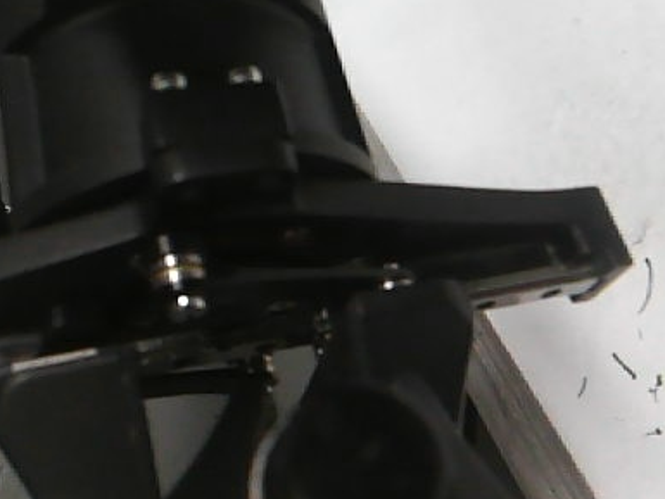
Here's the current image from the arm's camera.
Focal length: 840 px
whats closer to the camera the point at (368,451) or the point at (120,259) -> point at (368,451)
